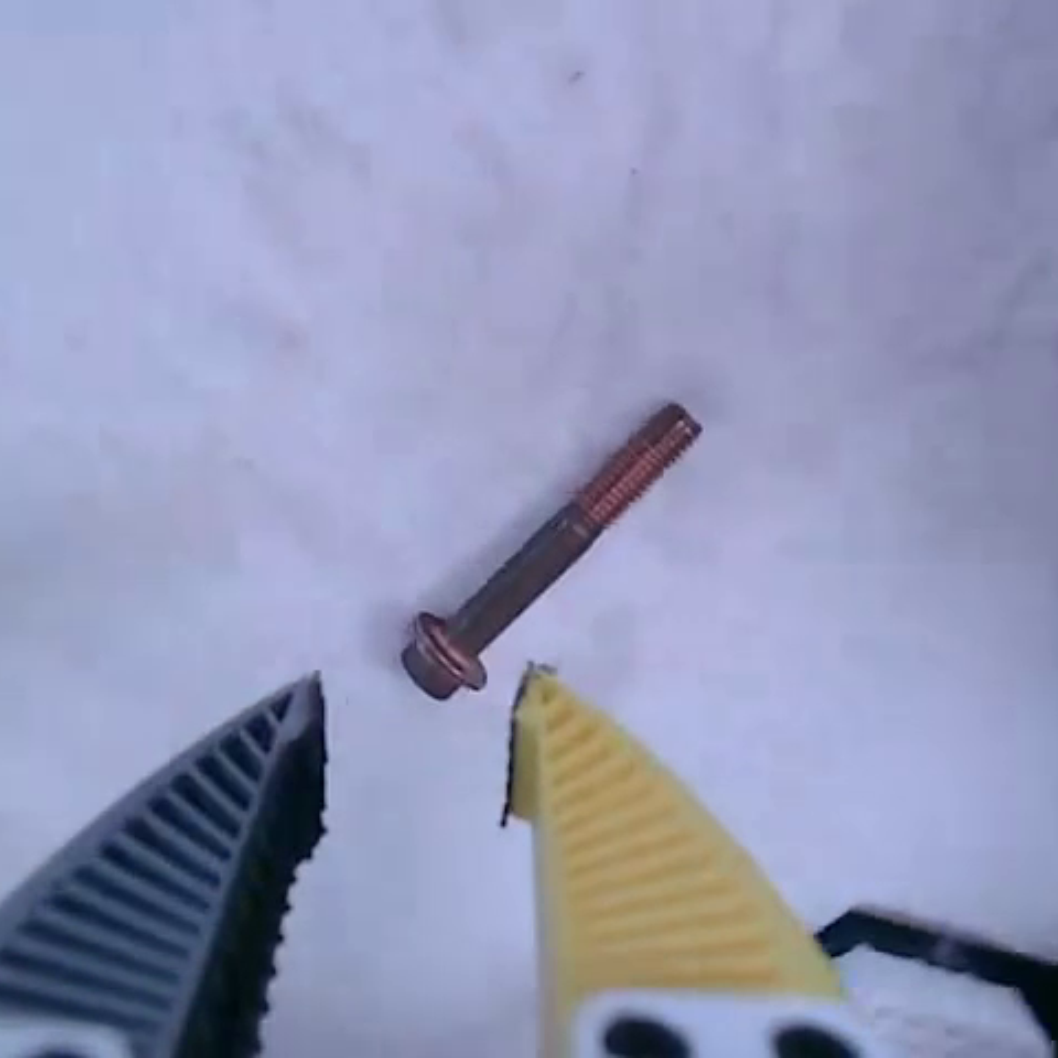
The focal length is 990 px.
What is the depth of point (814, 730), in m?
0.225
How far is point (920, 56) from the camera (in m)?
0.165
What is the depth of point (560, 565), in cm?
20.3
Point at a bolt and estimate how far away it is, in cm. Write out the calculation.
Position in the image: (547, 552)
Edge pixels: (418, 687), (659, 409)
Size in pixels = √((659 − 418)² + (687 − 409)²) = 368 px
True size ≈ 7.7 cm
Distance = focal length × true size / size in pixels = 990 × 7.7 / 368 = 20.7 cm
